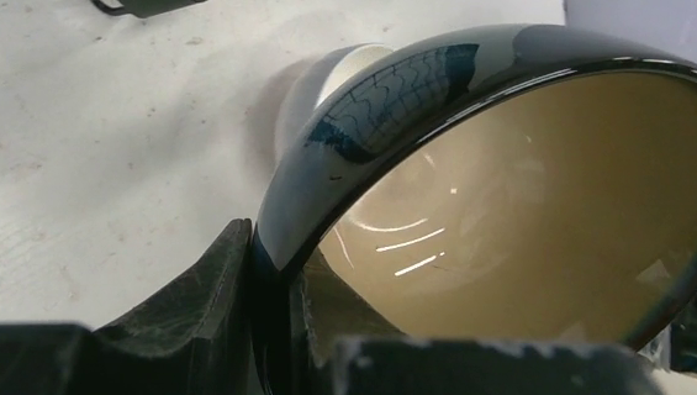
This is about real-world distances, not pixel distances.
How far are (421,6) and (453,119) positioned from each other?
0.387 meters

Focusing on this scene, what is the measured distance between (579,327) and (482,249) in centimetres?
3.5

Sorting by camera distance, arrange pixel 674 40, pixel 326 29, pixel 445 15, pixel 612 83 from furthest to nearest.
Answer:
pixel 674 40, pixel 445 15, pixel 326 29, pixel 612 83

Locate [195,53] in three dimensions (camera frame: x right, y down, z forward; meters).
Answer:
(-0.087, -0.082, 0.294)

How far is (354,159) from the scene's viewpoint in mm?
93

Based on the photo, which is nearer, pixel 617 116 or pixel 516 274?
pixel 617 116

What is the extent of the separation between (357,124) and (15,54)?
20.5 centimetres

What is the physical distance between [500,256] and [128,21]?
214 millimetres

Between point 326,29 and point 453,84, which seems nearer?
point 453,84

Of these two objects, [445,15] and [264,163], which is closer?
[264,163]

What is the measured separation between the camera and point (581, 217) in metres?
0.155

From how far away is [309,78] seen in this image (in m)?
0.299

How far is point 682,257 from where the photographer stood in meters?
0.149

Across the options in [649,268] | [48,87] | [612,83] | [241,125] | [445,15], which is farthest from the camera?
[445,15]

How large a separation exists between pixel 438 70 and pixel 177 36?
0.225 m

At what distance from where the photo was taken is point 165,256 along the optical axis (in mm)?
298

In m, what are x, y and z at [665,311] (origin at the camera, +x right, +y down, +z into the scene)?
(0.086, 0.031, 0.155)

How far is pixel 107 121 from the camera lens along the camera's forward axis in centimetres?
26.1

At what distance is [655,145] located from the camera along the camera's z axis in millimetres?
131

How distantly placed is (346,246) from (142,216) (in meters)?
0.175

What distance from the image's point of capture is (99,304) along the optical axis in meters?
0.272

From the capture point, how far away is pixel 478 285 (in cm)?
16.4

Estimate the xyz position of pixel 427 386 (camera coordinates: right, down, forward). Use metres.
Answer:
(0.005, 0.011, 0.033)
